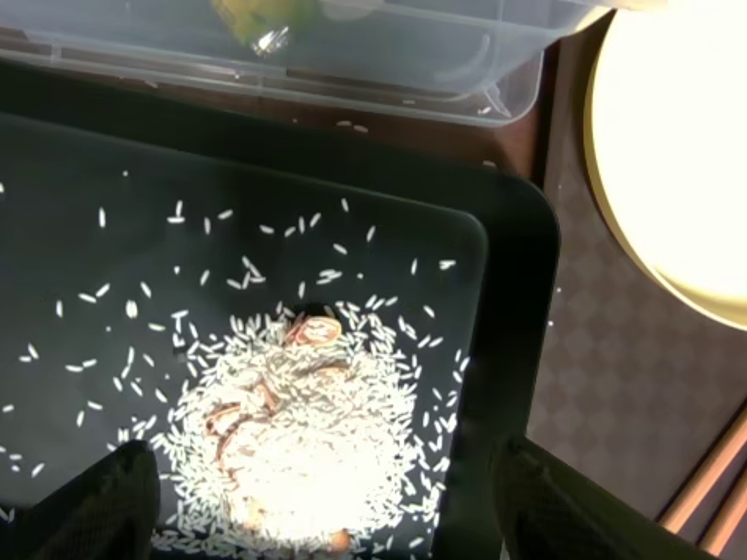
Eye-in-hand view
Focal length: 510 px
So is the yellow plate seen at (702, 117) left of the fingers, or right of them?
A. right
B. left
A
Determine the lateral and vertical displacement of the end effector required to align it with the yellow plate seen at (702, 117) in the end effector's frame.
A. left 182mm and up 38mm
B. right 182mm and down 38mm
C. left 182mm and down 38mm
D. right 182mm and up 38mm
D
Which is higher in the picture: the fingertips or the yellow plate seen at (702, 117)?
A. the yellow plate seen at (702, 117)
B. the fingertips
A
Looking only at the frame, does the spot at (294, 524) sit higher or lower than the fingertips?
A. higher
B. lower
B
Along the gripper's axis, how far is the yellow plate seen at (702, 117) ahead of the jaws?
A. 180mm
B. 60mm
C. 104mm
A
